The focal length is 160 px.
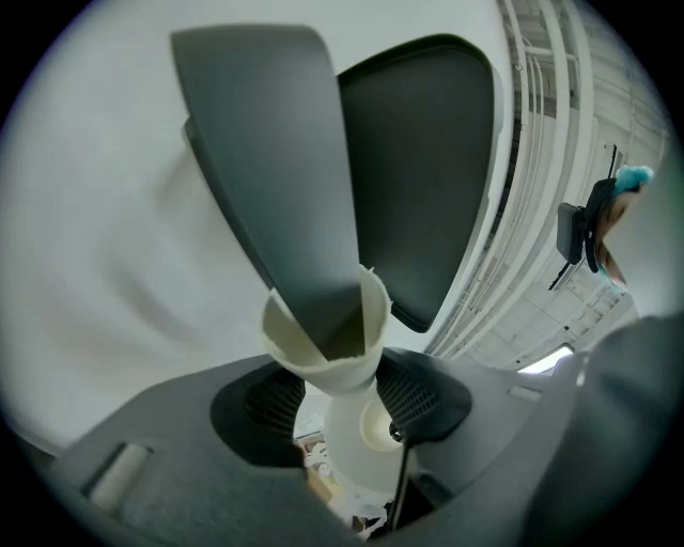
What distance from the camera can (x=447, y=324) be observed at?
7.598 ft

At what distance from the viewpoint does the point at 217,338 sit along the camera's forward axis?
0.148 m

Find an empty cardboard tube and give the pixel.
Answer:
(340, 374)

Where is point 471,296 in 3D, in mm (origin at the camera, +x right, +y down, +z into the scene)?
(1588, 299, 1664)

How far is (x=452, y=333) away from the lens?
92.85 inches

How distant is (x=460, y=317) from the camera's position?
2.003 m

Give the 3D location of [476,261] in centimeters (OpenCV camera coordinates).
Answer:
(141.7, -11.7, 142.7)

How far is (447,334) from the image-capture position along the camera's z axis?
8.020ft

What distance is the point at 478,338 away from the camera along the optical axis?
6.157 feet

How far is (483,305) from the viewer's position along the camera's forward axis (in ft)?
5.440

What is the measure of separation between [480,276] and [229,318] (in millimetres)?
2095

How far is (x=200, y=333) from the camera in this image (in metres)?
0.133
